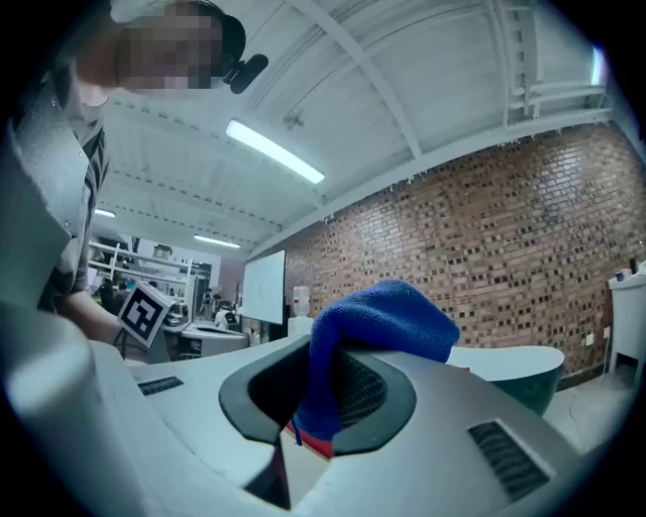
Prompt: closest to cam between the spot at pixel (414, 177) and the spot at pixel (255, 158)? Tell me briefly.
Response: The spot at pixel (414, 177) is nearer the lens.

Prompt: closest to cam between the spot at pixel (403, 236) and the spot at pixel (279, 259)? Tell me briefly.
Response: The spot at pixel (403, 236) is nearer the lens.

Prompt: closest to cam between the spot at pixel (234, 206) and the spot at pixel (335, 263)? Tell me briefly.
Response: The spot at pixel (335, 263) is nearer the lens.

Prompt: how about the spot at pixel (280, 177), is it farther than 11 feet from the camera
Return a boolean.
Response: false

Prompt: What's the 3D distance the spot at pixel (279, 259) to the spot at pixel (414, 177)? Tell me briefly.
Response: Somewhere around 7.6 feet.

